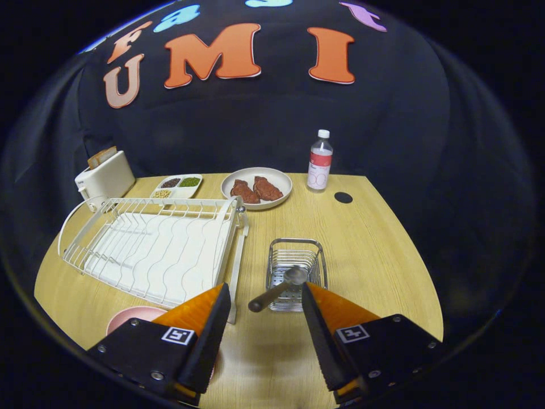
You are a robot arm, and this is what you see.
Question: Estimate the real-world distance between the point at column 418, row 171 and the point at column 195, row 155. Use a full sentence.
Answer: The 3D distance between the point at column 418, row 171 and the point at column 195, row 155 comes to 0.927 m.

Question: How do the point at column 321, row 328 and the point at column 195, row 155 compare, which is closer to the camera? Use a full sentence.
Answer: Out of the point at column 321, row 328 and the point at column 195, row 155, closest to the camera is the point at column 321, row 328.

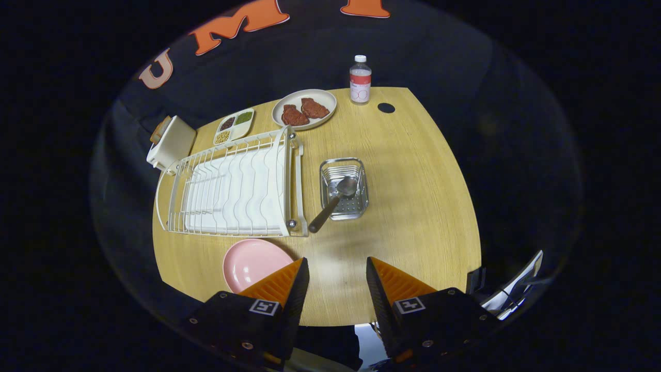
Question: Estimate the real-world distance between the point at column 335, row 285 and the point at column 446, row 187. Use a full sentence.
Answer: The 3D distance between the point at column 335, row 285 and the point at column 446, row 187 comes to 0.343 m.

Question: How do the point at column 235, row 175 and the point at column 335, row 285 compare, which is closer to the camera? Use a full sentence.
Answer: Out of the point at column 235, row 175 and the point at column 335, row 285, closest to the camera is the point at column 335, row 285.

